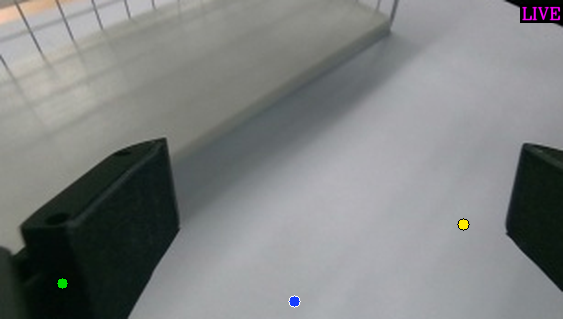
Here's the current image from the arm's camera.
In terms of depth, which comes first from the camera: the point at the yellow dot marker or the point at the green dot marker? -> The point at the green dot marker
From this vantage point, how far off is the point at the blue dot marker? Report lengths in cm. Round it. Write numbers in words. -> Twenty-two centimetres
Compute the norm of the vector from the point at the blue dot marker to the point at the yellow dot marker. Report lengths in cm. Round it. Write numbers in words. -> Thirteen centimetres
